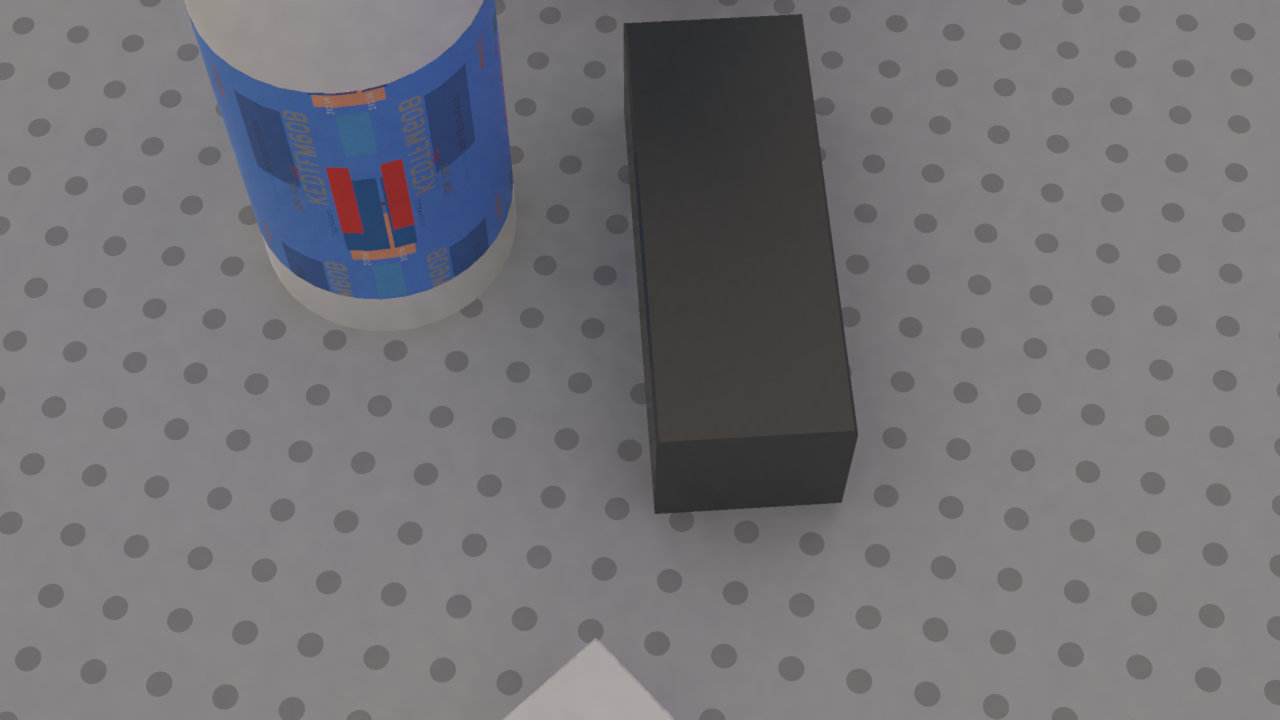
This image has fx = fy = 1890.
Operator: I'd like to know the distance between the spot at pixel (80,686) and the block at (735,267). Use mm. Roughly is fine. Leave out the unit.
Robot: 162
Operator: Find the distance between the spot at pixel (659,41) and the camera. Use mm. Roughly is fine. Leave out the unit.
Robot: 425
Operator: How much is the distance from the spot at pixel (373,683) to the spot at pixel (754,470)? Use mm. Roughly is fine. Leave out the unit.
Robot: 91
